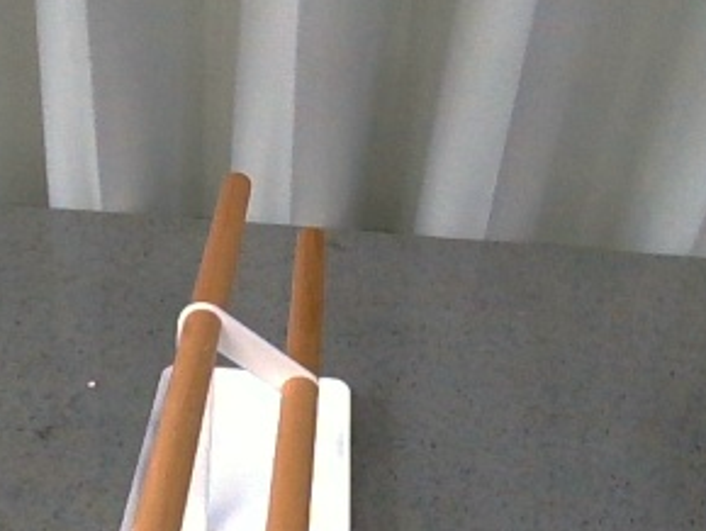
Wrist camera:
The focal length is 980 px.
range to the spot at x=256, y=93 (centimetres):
67.7
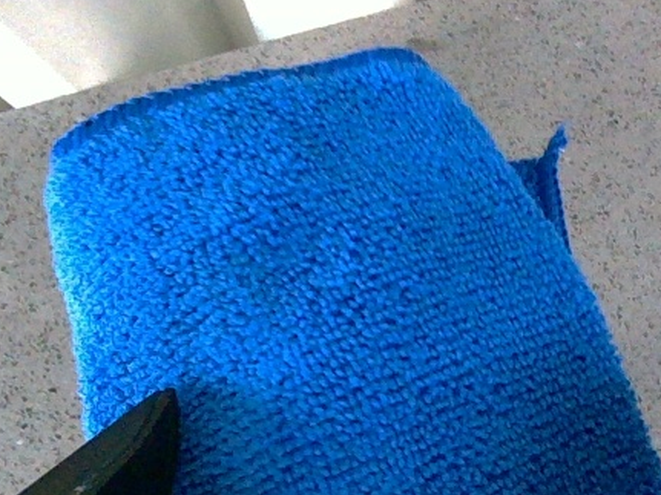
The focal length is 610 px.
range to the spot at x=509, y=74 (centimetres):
29.5
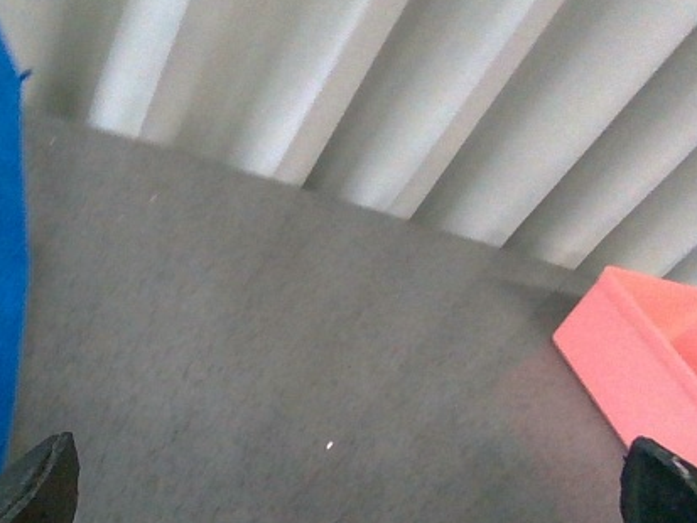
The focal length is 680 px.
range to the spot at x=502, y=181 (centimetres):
85.8
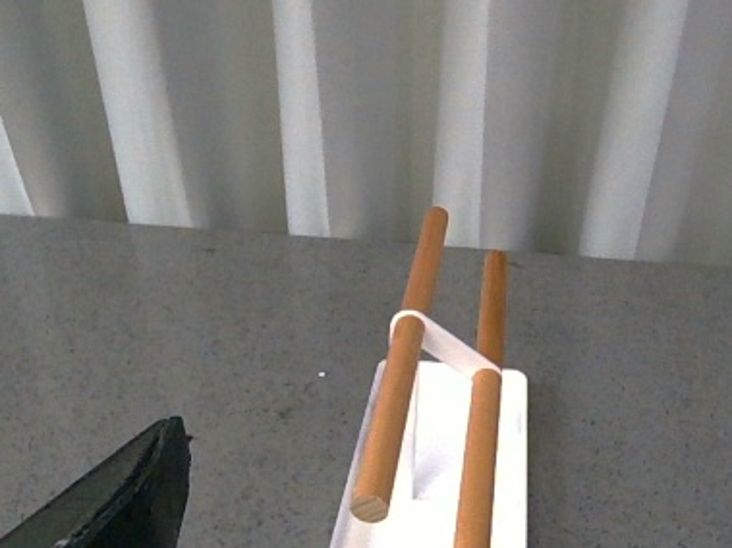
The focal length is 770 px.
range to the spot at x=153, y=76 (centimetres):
67.7
